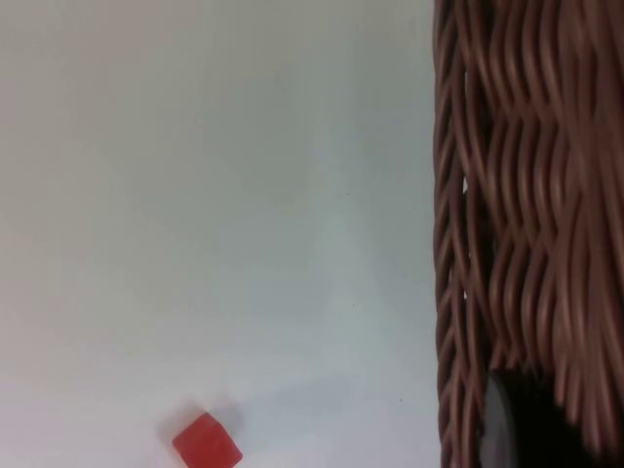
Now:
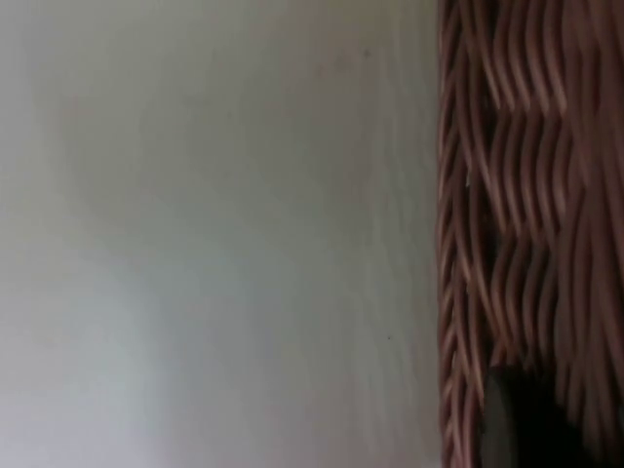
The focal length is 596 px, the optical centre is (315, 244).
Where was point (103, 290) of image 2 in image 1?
[252, 258]
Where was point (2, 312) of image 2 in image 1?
[221, 257]
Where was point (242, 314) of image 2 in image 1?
[295, 280]
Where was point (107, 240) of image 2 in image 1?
[256, 241]
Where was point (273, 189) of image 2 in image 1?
[312, 236]
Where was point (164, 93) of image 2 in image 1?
[280, 197]
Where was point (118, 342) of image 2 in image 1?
[253, 278]
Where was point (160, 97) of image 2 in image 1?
[279, 198]
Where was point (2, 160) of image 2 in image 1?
[232, 209]
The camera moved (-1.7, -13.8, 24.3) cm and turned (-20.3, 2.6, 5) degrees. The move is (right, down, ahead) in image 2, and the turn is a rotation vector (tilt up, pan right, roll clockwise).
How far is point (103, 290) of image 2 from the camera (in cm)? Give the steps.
In image 1: (252, 258)
Lens distortion: small
Corrected for the turn = (252, 258) rotated by (20.3, -2.6, -5) degrees = (212, 46)
Disparity in y = 46 - 290 = -244 px
Pixels from centre = 46 - 244 = -198 px
Depth = (focal length * move down - pixels from centre * move ahead) / disparity = (596 * (-13.8) - (-198) * 24.3) / (-244) = (-8224.8 - (-4811.4)) / (-244) = -3413.4 / (-244) = 14.0 cm
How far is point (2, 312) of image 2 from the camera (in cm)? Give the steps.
In image 1: (221, 257)
Lens distortion: small
Corrected for the turn = (221, 257) rotated by (20.3, -2.6, -5) degrees = (179, 48)
Disparity in y = 48 - 312 = -264 px
Pixels from centre = 48 - 244 = -196 px
Depth = (focal length * move down - pixels from centre * move ahead) / disparity = (596 * (-13.8) - (-196) * 24.3) / (-264) = (-8224.8 - (-4762.8)) / (-264) = -3462 / (-264) = 13.1 cm
